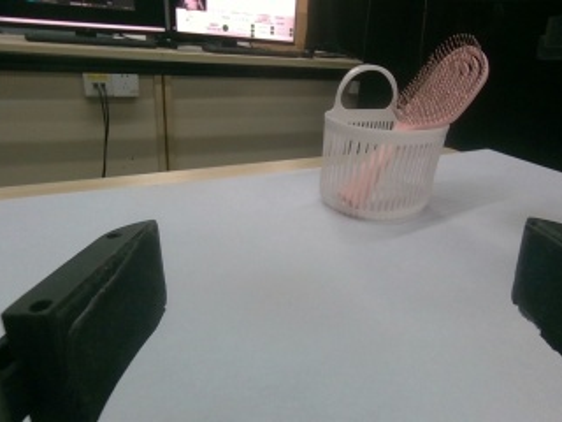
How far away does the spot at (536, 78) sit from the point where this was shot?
Around 1.003 metres
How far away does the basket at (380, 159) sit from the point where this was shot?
Around 0.347 metres
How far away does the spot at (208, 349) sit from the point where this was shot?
Around 0.220 metres
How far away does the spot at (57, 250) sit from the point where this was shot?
Around 0.300 metres
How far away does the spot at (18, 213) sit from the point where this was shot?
Around 0.348 metres
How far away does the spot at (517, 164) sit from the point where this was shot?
Around 0.600 metres
